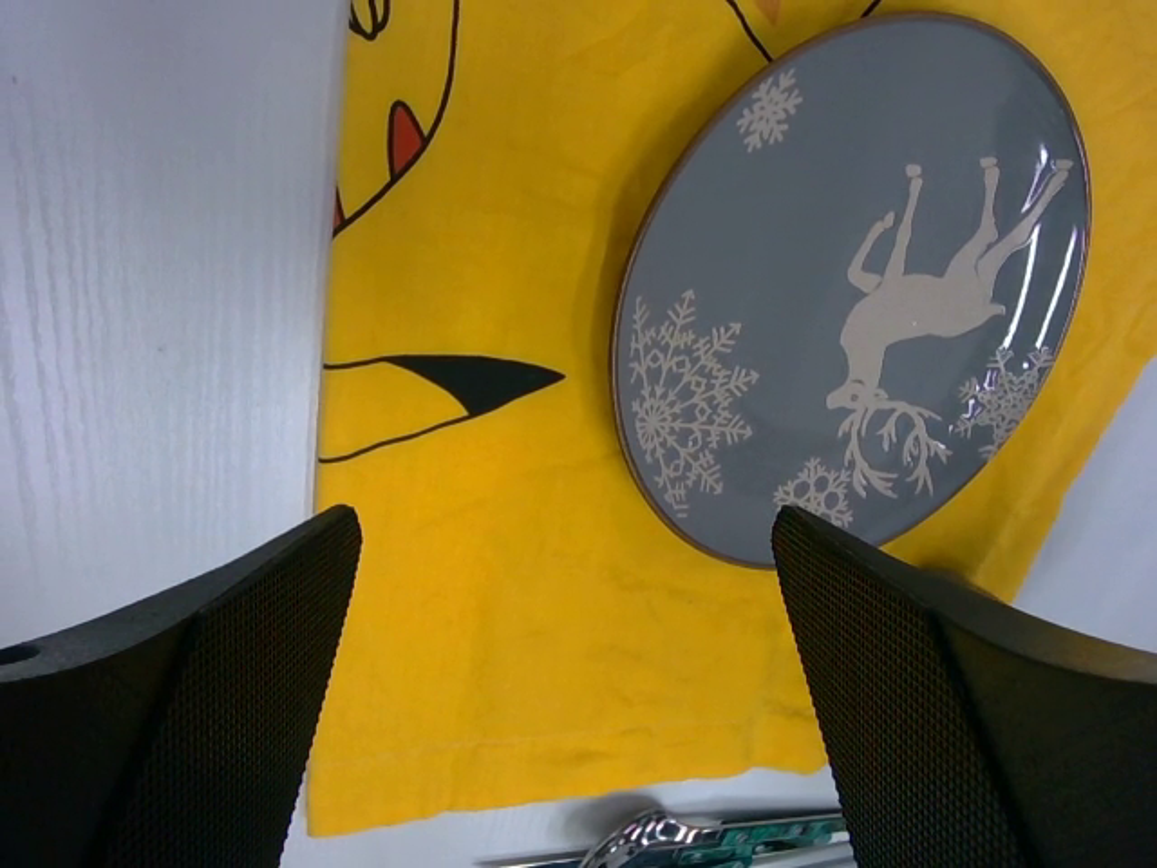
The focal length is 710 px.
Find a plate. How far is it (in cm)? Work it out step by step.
Position in the image: (850, 297)
Edges: (698, 544), (1004, 34)
Span in pixels = √((1004 - 698)² + (544 - 34)²) = 595 px
Real span ≈ 21.1 cm
Depth = focal length × real span / span in pixels = 710 × 21.1 / 595 = 25.2 cm
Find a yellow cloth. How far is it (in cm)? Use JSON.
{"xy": [545, 650], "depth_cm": 30.6}
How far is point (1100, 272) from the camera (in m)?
0.31
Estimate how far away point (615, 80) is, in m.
0.22
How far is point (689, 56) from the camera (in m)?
0.22
